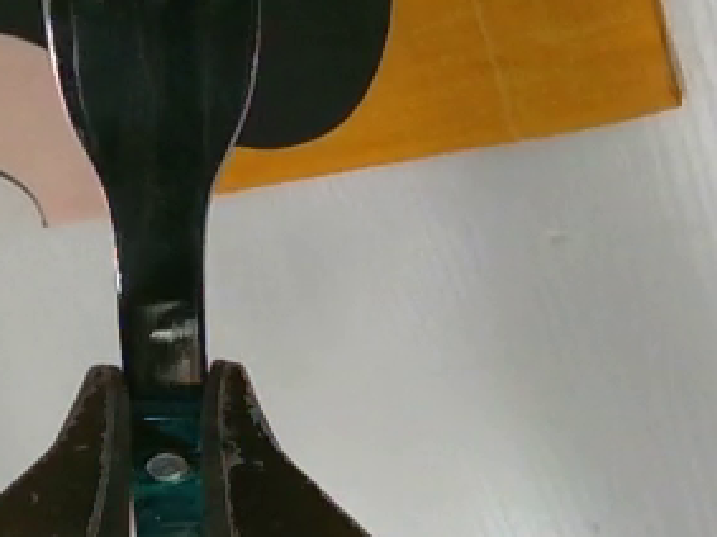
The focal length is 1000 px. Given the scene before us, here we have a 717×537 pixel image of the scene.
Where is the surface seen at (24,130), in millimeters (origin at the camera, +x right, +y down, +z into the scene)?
(-135, -56, 386)

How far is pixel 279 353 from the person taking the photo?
15.40 inches

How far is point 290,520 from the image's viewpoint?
0.086 m

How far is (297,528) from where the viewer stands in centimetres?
8.5

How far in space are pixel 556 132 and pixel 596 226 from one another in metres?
0.033

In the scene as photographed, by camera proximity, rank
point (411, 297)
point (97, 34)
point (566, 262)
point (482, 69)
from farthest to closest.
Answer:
1. point (411, 297)
2. point (566, 262)
3. point (482, 69)
4. point (97, 34)

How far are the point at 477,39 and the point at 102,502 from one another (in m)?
0.230

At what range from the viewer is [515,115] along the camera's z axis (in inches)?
11.85

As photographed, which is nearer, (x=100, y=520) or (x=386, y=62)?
(x=100, y=520)

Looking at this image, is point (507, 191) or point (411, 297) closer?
point (507, 191)

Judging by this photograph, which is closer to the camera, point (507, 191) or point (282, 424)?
point (507, 191)

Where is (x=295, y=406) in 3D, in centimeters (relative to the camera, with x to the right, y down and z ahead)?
(-2.6, 5.5, 40.3)

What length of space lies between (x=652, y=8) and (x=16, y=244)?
280mm

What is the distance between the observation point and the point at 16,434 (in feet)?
1.637

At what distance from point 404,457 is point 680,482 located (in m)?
0.099

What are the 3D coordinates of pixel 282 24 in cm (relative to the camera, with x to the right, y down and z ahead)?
(-2.5, -7.8, 31.6)

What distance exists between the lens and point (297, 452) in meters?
0.416

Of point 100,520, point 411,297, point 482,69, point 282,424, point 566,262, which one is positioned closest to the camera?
point 100,520

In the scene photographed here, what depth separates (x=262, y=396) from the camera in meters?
0.408

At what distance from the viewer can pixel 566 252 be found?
0.320 metres

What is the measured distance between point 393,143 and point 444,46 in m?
0.037

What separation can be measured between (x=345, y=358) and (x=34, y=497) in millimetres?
292

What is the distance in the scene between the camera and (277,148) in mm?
340
